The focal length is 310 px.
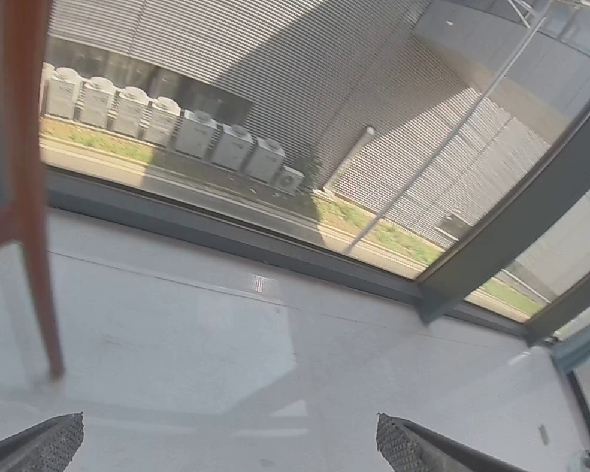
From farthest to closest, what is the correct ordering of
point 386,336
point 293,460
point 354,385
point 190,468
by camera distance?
point 386,336 → point 354,385 → point 293,460 → point 190,468

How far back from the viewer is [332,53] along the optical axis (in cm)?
60.8

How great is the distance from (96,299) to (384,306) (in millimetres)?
932

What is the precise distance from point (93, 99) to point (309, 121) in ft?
1.53

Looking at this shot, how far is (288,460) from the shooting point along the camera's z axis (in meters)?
0.53

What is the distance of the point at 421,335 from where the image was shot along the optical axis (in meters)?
1.13

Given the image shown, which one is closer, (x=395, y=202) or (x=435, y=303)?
(x=395, y=202)

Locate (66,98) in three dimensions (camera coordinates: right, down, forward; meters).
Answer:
(-0.443, -0.297, 0.497)

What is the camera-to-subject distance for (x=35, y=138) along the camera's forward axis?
141mm

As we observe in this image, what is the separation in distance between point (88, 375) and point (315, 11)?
2.561 feet

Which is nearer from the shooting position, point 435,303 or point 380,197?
point 380,197

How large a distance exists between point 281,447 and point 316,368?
0.23 meters

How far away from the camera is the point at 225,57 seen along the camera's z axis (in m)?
0.56

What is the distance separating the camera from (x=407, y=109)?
2.434 feet

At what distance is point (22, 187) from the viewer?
145 millimetres

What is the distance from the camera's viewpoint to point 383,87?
68.7 cm

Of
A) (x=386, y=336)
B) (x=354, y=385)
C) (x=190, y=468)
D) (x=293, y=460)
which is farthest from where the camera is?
(x=386, y=336)

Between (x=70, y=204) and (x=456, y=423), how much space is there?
1325 mm

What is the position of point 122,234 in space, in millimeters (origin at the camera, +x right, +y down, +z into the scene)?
(-390, -10, 639)

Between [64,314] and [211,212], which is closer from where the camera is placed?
[64,314]

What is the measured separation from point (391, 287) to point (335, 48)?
0.79m

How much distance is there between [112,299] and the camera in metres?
0.53

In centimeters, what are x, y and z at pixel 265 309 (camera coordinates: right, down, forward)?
(-7.0, 18.2, 75.4)
